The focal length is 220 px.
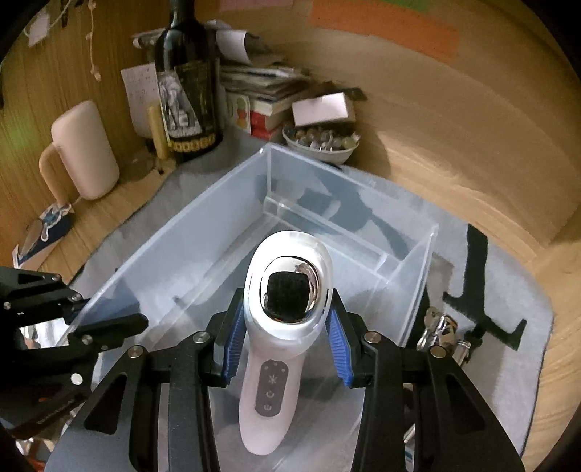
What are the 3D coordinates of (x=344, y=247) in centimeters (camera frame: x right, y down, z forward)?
(6.0, 0.6, 21.8)

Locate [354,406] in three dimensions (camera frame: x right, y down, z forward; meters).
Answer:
(0.055, 0.129, 0.133)

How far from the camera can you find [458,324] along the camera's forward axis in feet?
0.563

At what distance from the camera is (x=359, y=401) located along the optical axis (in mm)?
136

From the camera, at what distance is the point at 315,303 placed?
0.096 meters

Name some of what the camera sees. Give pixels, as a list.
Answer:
- beige mug [83, 152]

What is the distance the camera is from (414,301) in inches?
4.42

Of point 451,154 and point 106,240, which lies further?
point 451,154

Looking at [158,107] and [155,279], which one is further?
[158,107]

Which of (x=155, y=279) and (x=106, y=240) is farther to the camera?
(x=106, y=240)

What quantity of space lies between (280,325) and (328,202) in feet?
0.437

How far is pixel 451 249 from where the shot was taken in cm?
22.6

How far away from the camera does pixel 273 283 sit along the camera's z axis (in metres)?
0.097

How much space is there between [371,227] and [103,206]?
0.366 meters

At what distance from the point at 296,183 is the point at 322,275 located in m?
0.127

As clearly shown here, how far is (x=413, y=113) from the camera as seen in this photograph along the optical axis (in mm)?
241

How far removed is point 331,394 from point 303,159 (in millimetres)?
194

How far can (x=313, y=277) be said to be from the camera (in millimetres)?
98
